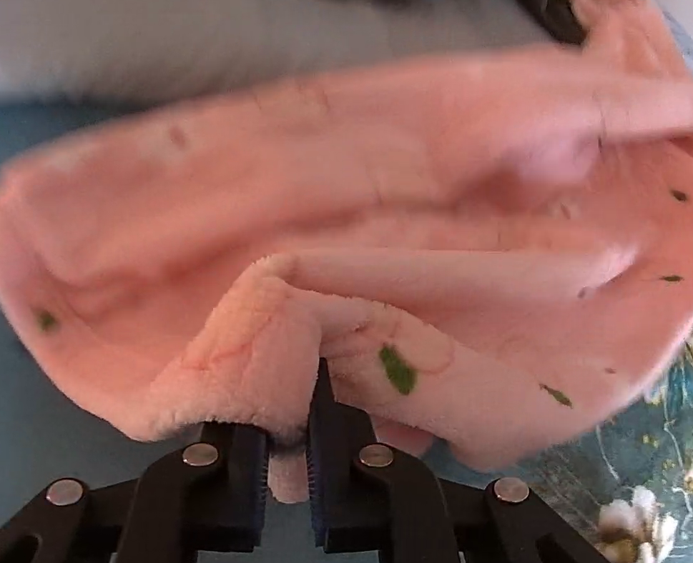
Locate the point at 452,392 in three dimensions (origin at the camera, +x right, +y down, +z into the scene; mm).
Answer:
(32, 33, 128)

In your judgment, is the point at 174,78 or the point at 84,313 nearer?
the point at 84,313

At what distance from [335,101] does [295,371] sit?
0.518 ft

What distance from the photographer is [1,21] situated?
0.738 ft

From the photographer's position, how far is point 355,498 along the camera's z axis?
0.073m

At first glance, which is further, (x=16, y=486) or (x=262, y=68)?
(x=262, y=68)

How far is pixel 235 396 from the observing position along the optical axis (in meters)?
0.094

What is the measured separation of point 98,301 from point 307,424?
0.121m

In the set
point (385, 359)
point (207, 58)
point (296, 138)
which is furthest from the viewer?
point (207, 58)

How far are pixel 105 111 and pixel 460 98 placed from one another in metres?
0.255

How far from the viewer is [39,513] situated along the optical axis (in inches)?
2.12

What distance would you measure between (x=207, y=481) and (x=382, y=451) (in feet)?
0.109

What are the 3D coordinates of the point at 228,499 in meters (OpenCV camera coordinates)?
(-0.020, 0.040, 0.071)

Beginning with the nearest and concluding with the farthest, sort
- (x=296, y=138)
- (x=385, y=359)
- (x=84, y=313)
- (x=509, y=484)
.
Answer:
(x=509, y=484) < (x=385, y=359) < (x=84, y=313) < (x=296, y=138)

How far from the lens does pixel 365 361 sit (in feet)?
0.401

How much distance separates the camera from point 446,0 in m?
0.388

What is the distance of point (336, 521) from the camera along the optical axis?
6.8 centimetres

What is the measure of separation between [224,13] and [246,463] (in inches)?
12.62

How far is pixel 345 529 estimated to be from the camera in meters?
0.067

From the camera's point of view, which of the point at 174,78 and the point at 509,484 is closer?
the point at 509,484

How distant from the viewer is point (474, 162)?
21.4 cm

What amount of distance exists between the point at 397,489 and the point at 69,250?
16.1 centimetres

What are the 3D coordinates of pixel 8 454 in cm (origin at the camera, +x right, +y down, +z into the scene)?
(-19.4, 11.0, 19.1)
